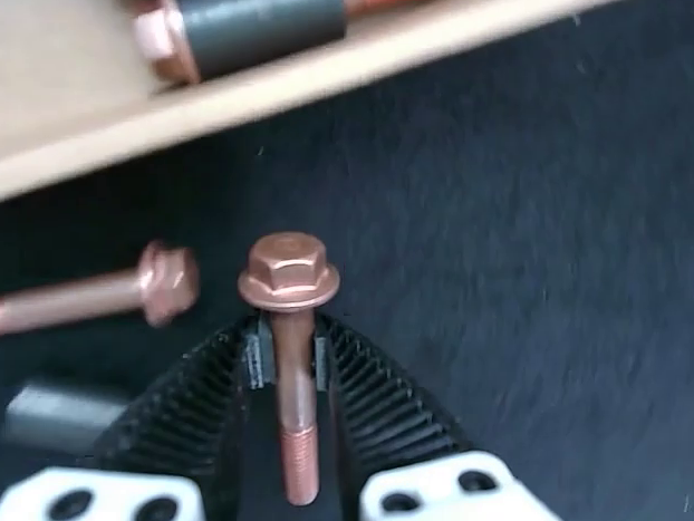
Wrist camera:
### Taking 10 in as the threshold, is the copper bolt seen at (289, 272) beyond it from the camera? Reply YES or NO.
NO

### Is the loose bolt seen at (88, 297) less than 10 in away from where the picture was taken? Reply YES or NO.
YES

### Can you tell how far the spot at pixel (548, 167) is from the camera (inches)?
6

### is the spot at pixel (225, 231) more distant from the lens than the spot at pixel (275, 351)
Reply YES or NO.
YES

